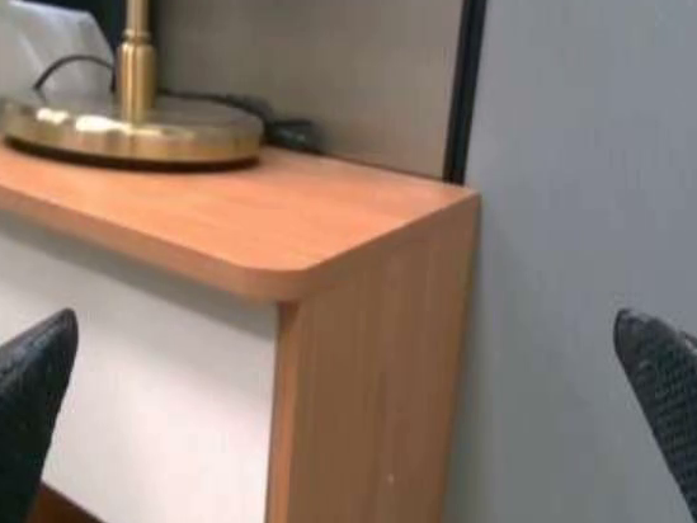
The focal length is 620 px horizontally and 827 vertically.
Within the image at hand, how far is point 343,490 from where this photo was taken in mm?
372

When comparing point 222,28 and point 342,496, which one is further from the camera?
point 222,28

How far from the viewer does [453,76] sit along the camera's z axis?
1.736 ft

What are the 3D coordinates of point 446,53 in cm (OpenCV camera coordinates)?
(7.9, -12.9, 53.0)

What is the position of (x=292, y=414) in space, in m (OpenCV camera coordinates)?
(-0.028, 0.057, 0.305)

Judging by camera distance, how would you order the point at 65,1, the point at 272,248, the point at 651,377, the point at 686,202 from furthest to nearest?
1. the point at 65,1
2. the point at 686,202
3. the point at 272,248
4. the point at 651,377

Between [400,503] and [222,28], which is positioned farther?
[222,28]

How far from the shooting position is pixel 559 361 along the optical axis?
0.52 meters

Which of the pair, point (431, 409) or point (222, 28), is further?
point (222, 28)

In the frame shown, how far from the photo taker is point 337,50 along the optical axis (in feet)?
1.88

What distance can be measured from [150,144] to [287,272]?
0.21 m

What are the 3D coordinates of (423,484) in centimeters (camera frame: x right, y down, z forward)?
(6.0, 13.7, 51.0)

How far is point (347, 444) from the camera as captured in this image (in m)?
0.37

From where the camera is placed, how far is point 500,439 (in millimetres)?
544

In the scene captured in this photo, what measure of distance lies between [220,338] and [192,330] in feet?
0.06

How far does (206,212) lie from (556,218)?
11.23 inches

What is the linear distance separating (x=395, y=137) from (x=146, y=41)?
0.722 feet

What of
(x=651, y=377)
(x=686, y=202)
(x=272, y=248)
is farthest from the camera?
(x=686, y=202)

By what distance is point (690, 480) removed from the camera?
105 millimetres

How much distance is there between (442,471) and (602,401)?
13.9cm

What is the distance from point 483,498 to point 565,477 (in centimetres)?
7.2

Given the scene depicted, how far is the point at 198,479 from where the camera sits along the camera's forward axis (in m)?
0.34

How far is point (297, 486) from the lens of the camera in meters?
0.32
